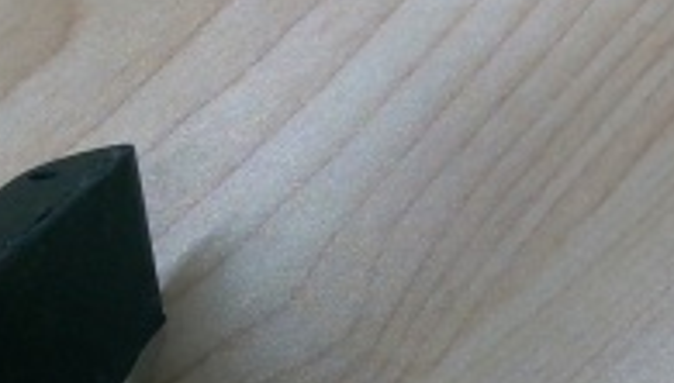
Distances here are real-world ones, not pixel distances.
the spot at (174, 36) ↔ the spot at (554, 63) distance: 0.056 metres
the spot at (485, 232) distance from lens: 0.098 metres
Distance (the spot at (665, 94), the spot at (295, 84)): 0.053 metres
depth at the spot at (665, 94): 0.103 metres
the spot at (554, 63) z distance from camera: 0.107 metres
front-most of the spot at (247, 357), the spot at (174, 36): The spot at (247, 357)
